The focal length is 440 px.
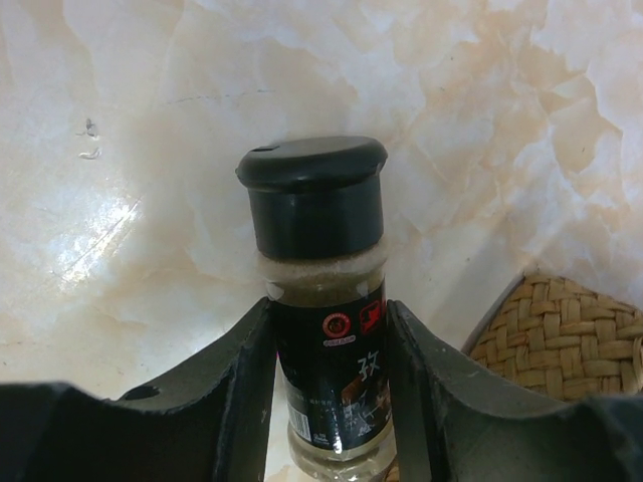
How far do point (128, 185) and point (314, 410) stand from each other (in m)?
0.085

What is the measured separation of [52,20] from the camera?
0.366ft

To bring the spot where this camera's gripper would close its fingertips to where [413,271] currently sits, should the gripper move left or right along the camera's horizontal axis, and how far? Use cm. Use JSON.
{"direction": "right", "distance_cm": 3.2}

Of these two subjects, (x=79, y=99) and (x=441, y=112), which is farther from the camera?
(x=441, y=112)

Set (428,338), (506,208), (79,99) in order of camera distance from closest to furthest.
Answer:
(428,338), (79,99), (506,208)

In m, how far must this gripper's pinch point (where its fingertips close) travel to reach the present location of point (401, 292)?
0.033

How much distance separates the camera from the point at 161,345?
0.486 ft

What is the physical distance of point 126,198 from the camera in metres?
0.130

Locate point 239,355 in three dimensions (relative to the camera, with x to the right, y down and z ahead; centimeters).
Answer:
(-1.7, 2.3, 8.8)

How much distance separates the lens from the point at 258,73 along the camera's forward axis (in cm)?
12.9

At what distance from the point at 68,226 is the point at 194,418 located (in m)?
0.106

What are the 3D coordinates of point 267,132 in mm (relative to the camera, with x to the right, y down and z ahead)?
(-17, -34, 135)

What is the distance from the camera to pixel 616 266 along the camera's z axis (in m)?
0.192

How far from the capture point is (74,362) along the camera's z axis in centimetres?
14.2

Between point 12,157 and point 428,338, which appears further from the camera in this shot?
point 12,157

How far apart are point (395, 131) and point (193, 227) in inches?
2.89

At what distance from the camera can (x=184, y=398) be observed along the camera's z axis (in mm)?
41

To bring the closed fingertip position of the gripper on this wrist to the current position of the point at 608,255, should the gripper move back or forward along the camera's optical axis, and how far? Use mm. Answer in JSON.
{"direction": "forward", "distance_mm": 39}

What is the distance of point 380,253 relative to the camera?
0.119m

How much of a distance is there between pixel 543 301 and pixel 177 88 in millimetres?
147

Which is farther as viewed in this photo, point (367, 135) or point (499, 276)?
point (499, 276)

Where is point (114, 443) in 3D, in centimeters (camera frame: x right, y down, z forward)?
(-1.5, 1.4, 3.1)

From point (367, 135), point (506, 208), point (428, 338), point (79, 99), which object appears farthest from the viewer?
point (506, 208)

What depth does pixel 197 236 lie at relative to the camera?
14.0 centimetres

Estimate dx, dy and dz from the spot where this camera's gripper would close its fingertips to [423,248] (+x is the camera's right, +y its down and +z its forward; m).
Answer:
(0.036, -0.016, 0.014)

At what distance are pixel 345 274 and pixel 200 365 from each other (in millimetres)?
44

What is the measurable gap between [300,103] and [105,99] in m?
0.055
